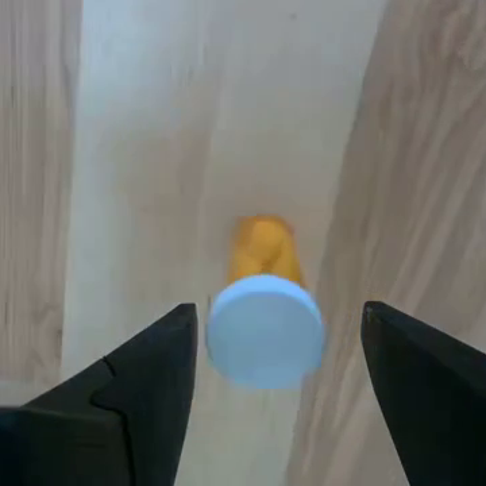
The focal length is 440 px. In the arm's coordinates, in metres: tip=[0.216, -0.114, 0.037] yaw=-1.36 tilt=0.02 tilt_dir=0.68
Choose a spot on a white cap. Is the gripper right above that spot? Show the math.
White cap: pixel (266, 330)
Going straight down, the gripper lands at: (279, 323)
Offset right in the picture ~ -0.004 m
Offset up in the picture ~ 0.005 m
Picture right, in the arm's axes = (cos(yaw), sin(yaw)) = (cos(-1.36), sin(-1.36)) = (0.209, -0.978)
Picture up, in the arm's axes = (-sin(yaw), cos(yaw)) = (0.978, 0.209)
Move = offset right * picture right + offset up * picture up = -0.004 * (0.209, -0.978) + 0.005 * (0.978, 0.209) = (0.004, 0.005) m
Target = tip + move = (0.216, -0.114) + (0.004, 0.005) = (0.220, -0.109) m
Length of the move = sqrt(0.004**2 + 0.005**2) = 0.006 m
Lined up (within 0.02 m)? 0.006 < 0.02, so yes
